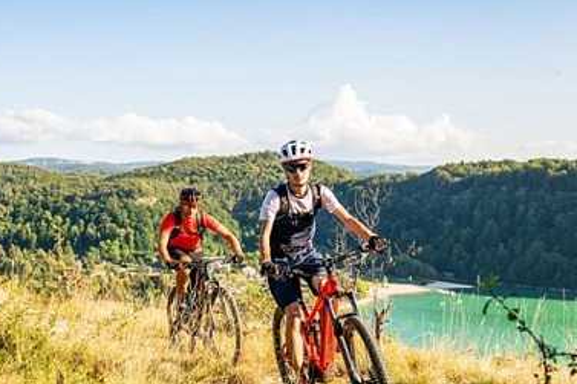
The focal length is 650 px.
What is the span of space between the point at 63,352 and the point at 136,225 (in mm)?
26103

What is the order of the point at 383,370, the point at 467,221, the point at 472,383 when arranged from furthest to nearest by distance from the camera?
the point at 467,221 → the point at 472,383 → the point at 383,370

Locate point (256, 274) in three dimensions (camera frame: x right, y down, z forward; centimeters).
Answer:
(-30, 76, 592)

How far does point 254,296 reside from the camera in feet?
34.6

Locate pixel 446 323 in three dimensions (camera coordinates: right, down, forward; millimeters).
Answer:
(2235, 1921, 9796)

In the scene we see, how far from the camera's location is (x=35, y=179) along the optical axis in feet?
234

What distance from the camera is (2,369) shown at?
517 centimetres

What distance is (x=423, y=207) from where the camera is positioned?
72249 millimetres

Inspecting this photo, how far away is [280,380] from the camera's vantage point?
21.9 ft

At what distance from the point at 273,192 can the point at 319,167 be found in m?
75.3

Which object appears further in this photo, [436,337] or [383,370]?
[436,337]

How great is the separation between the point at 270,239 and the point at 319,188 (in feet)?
2.20

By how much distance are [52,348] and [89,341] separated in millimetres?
661

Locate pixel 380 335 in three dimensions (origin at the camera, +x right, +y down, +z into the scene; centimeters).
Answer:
(111, 179, 826)

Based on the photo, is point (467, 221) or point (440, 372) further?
point (467, 221)

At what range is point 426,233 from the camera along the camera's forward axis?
67571 millimetres

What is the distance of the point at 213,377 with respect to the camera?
626cm

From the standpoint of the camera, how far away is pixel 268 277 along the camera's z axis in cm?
573

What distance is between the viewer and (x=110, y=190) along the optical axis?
1876 inches

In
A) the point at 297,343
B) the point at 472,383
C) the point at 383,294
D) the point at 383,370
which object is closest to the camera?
the point at 383,370

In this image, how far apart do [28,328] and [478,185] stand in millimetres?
78727

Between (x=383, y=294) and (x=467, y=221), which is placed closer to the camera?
(x=383, y=294)

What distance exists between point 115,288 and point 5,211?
2005 cm
